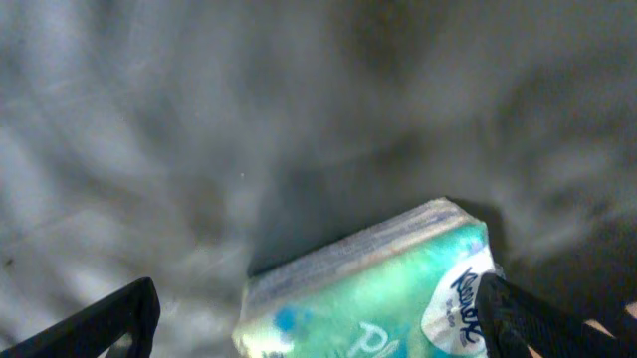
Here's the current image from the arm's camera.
**Question:** How far apart are the fingertips and the green packet at column 370, row 298 (millimetres)?
**Answer:** 16 mm.

